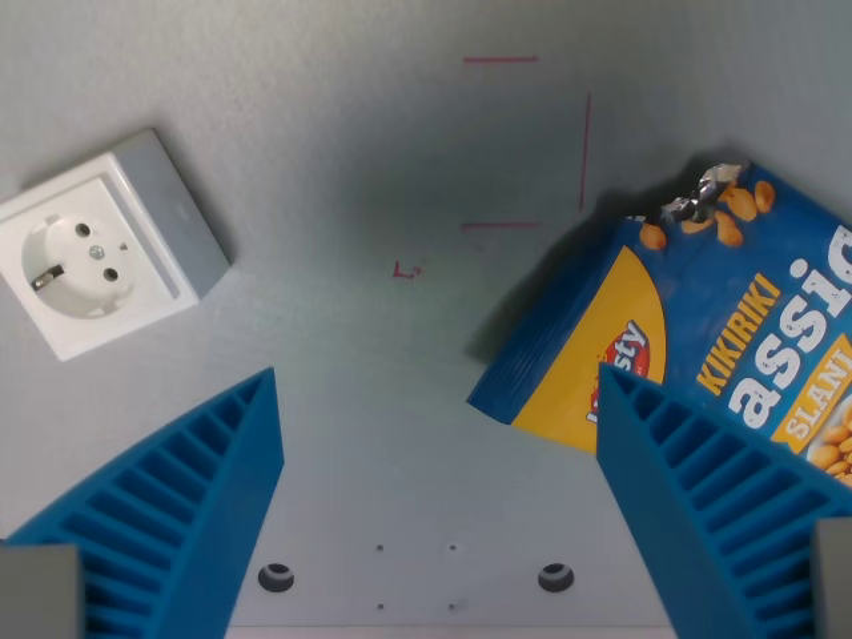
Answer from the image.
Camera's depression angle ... 68°
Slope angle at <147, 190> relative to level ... 85°
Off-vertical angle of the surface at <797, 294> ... 81°
